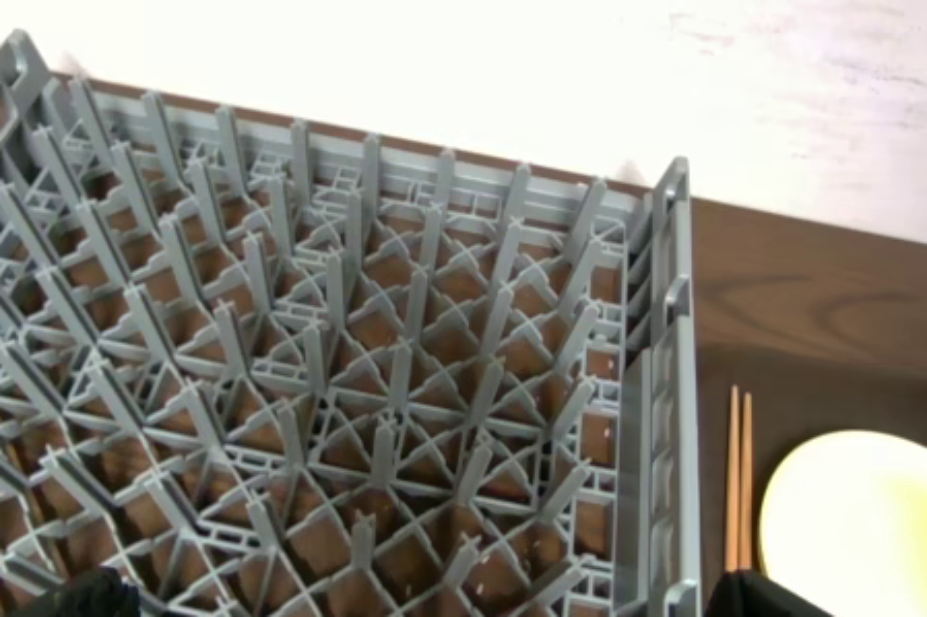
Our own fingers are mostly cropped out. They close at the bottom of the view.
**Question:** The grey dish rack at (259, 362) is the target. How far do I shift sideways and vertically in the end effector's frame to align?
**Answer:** Left: 0.105 m, down: 0.122 m.

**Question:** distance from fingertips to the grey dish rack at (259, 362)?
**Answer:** About 0.379 m.

